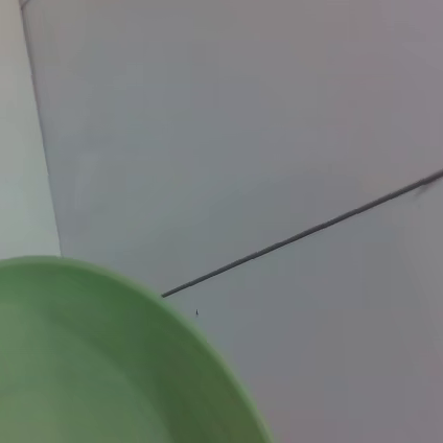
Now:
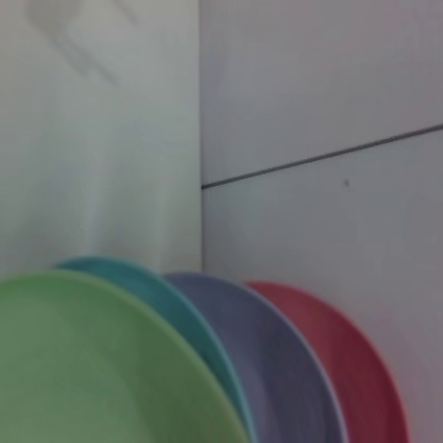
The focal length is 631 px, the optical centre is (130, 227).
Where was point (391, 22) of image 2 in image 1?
[199, 165]
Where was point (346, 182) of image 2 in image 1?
[192, 313]
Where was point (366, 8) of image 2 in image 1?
[177, 155]
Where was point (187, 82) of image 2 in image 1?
[40, 237]
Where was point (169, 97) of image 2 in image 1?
[24, 256]
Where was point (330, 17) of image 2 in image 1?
[151, 165]
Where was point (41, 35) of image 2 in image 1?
out of view
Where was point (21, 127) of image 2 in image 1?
out of view
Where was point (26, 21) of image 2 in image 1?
out of view
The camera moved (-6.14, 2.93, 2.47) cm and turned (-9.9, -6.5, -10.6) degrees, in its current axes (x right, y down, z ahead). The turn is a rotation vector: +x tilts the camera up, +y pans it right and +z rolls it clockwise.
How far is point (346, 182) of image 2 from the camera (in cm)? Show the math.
Same point in image 1: (192, 313)
Lens distortion: small
Without the rotation = (192, 313) rotated by (9.9, 6.5, 10.6) degrees = (257, 221)
Parallax in x = 257 - 346 = -89 px
Pixels from centre = 257 - 130 = 127 px
Depth = (focal length * move right - pixels from centre * move ahead) / parallax = (631 * (-6.14) - 127 * 2.47) / (-89) = (-3874.34 - 313.69) / (-89) = -4188.03 / (-89) = 47.1 cm
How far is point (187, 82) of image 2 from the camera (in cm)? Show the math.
Same point in image 1: (40, 237)
Lens distortion: small
Without the rotation = (40, 237) rotated by (9.9, 6.5, 10.6) degrees = (121, 118)
Parallax in x = 121 - 187 = -66 px
Pixels from centre = 121 - 130 = -9 px
Depth = (focal length * move right - pixels from centre * move ahead) / parallax = (631 * (-6.14) - (-9) * 2.47) / (-66) = (-3874.34 - (-22.23)) / (-66) = -3852.11 / (-66) = 58.4 cm
